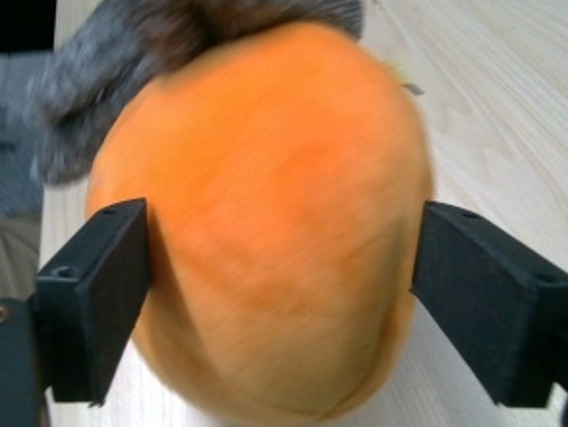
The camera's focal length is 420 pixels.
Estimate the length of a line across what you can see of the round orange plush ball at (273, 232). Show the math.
True span ≈ 7.1 cm
Edges: (154, 275), (429, 178)
Span in the image = sqrt((429 - 154)^2 + (275 - 178)^2) = 292 px
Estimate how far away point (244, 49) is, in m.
0.13
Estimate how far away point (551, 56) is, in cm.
27.5
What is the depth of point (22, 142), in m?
1.27
